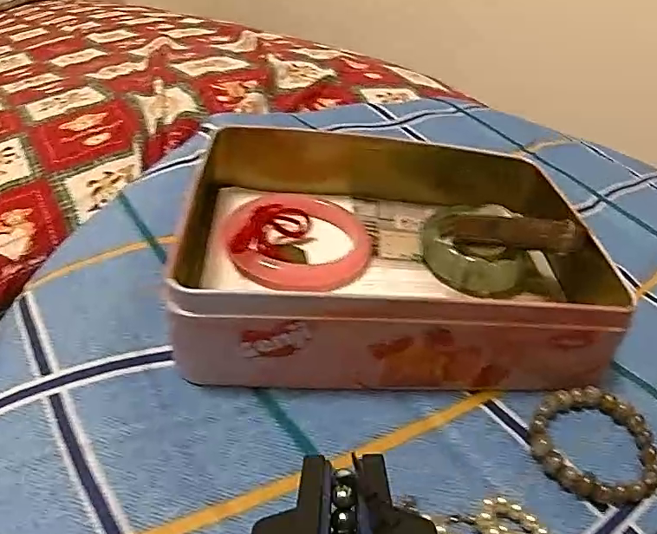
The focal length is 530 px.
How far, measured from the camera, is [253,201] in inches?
11.68

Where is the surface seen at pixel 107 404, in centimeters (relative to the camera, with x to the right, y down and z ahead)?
(-8.5, 5.0, 18.5)

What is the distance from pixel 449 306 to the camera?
0.621 feet

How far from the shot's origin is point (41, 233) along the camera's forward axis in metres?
0.315

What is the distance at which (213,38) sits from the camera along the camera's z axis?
2.473ft

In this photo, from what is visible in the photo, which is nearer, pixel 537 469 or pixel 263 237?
pixel 537 469

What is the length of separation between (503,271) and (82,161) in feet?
1.020

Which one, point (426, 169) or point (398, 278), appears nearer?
point (398, 278)

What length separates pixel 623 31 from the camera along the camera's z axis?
1.086m

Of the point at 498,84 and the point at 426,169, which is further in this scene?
the point at 498,84

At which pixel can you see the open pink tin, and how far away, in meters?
[400, 344], 0.197 meters

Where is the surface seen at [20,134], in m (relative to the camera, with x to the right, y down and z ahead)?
(-0.267, -0.123, 0.401)

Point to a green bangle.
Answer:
(474,257)

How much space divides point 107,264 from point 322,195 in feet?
0.447

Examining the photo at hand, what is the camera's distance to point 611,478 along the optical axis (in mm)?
180

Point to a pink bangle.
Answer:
(296, 249)

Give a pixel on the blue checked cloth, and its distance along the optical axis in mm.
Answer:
(71, 431), 172 mm

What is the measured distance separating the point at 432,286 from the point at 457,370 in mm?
69

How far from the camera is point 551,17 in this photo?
3.977 feet

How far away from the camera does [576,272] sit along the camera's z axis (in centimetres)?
25.9

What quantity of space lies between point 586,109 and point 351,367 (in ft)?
4.332
